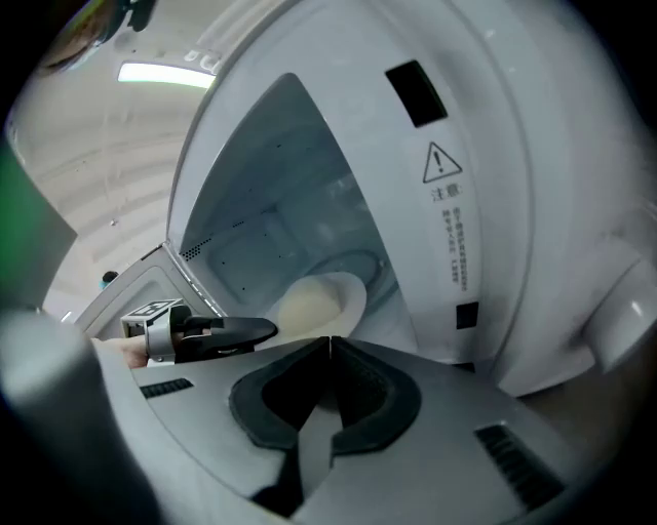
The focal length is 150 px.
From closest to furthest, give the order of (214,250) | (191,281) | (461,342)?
(461,342) < (191,281) < (214,250)

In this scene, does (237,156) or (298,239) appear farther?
(298,239)

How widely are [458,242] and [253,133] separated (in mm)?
116

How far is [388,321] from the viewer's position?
0.13 meters

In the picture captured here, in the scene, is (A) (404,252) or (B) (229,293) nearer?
(A) (404,252)

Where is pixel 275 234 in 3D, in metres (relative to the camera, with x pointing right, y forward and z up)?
(-0.138, 0.370, 0.070)

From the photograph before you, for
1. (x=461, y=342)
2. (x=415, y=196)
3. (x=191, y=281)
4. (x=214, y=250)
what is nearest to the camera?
(x=415, y=196)

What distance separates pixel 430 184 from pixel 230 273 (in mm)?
310

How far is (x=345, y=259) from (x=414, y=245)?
24.0cm

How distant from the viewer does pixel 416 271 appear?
6.3 cm

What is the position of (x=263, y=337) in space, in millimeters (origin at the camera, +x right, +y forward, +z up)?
(-79, 161, -88)

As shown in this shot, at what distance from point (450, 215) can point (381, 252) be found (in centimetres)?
20.6

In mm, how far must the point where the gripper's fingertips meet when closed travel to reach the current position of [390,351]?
49

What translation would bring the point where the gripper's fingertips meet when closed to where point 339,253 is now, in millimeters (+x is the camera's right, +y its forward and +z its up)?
(25, 228, 71)

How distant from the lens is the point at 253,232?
0.32 m

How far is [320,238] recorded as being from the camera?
415 mm

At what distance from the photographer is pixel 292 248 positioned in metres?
0.40

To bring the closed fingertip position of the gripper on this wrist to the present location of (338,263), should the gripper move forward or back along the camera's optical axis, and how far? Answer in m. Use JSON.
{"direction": "forward", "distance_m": 0.195}

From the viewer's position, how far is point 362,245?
0.31 meters

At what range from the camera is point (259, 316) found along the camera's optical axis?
278mm

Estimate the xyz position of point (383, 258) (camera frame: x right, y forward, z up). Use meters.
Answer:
(0.080, 0.231, 0.005)

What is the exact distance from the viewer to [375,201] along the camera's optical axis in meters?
0.06

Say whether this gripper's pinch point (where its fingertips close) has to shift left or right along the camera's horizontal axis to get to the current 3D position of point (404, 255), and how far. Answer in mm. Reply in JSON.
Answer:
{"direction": "right", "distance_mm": 38}

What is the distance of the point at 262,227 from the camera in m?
0.34

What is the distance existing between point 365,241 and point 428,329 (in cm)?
25.0

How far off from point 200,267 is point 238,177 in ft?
0.61
